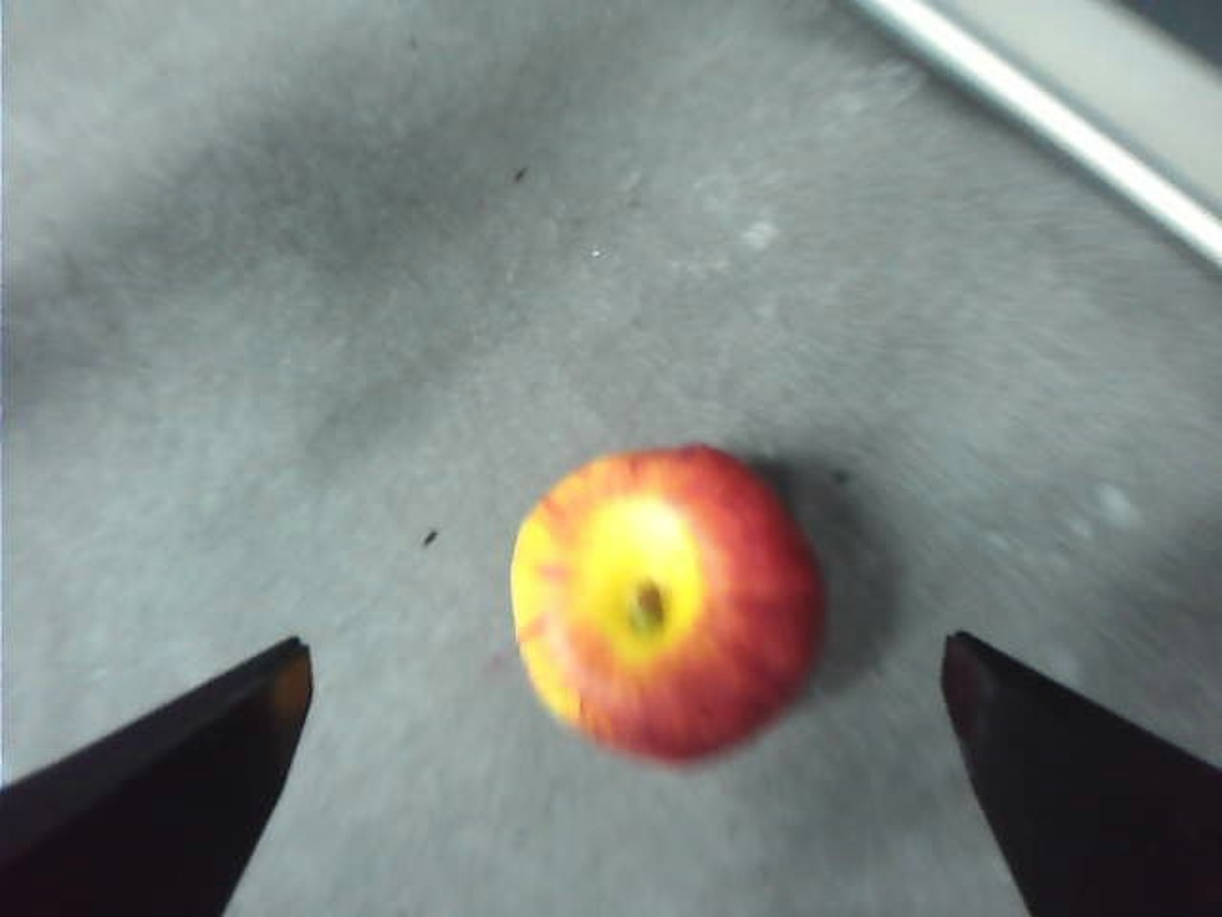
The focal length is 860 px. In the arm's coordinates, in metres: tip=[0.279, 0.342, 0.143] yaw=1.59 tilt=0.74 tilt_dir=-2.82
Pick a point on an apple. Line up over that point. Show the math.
Apple: pixel (669, 583)
Spot straight below the gripper: (697, 688)
Offset right in the picture ≈ -0.006 m
Offset up in the picture ≈ 0.020 m
Picture right, in the arm's axes = (cos(yaw), sin(yaw)) = (cos(1.59), sin(1.59)) = (-0.019, 1.000)
Picture up, in the arm's axes = (-sin(yaw), cos(yaw)) = (-1.000, -0.019)
Move = offset right × picture right + offset up × picture up = -0.006 × (-0.019, 1.000) + 0.020 × (-1.000, -0.019) = (-0.020, -0.006) m
Target = tip + move = (0.279, 0.342) + (-0.020, -0.006) = (0.259, 0.336) m
Distance to move = √((-0.020)² + (-0.006)²) = 0.021 m
Lined up to begin with (within 0.02 m)? 0.021 ≥ 0.02, so no
